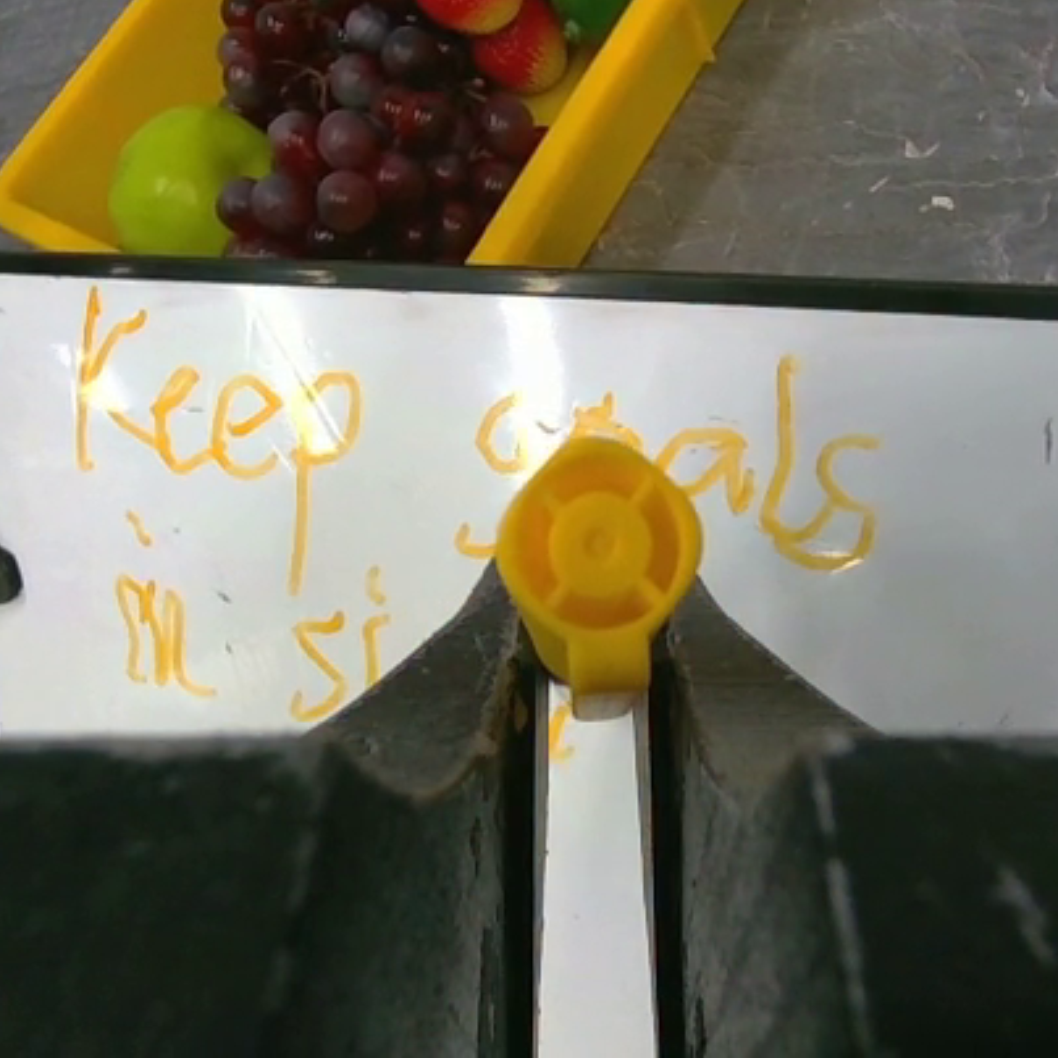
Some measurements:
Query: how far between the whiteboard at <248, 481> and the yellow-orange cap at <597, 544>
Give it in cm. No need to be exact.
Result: 18 centimetres
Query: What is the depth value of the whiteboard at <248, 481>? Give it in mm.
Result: 239 millimetres
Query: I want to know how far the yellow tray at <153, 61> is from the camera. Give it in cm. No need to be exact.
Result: 45 centimetres
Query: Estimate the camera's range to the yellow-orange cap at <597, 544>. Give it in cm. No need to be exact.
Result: 8 centimetres
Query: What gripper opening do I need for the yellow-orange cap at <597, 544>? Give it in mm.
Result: 17 millimetres
